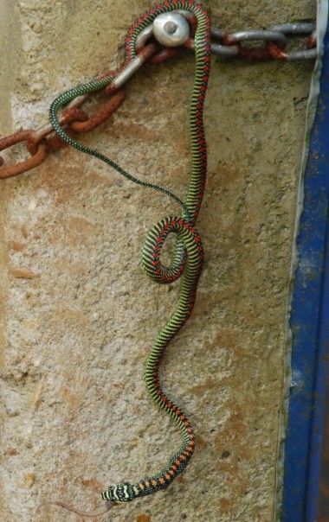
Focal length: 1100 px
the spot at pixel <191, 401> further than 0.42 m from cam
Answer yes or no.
Yes.
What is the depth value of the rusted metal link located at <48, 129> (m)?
Approx. 0.816 m.
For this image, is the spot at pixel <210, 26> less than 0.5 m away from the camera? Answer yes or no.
No.
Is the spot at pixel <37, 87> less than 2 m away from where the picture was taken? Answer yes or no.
Yes.
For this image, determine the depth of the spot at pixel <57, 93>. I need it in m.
Approx. 0.828 m.
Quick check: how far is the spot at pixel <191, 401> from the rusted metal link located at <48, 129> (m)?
Approx. 0.243 m.
